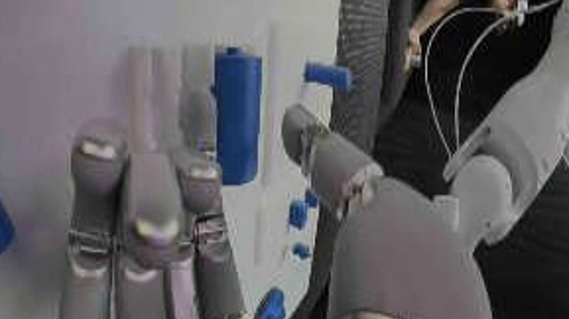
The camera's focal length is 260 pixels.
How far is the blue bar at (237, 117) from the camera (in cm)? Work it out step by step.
Actual size ≈ 2.4 cm
Edge pixels: (217, 117), (260, 117)
Size in the image = 260 - 217 = 43 px
Distance from the camera = focal length * actual size / size in the image = 260 * 2.4 / 43 = 14.5 cm
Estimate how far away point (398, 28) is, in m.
1.18
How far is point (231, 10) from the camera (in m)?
0.15
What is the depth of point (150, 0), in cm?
10.8
